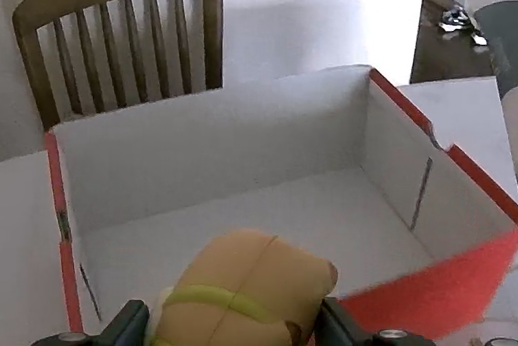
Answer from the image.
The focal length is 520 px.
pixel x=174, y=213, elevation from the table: 0 in
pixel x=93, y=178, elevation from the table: 2 in
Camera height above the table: 13 in
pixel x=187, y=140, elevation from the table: 3 in
